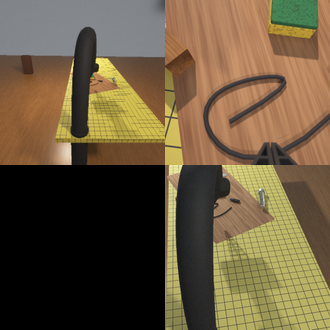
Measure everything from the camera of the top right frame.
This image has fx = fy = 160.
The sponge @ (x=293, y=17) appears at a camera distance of 19.2 cm.
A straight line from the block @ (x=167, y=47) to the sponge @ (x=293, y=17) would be 14.2 cm long.
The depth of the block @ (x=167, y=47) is 16.5 cm.
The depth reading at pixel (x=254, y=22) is 21.8 cm.
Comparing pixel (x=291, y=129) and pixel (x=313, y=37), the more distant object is pixel (x=313, y=37).
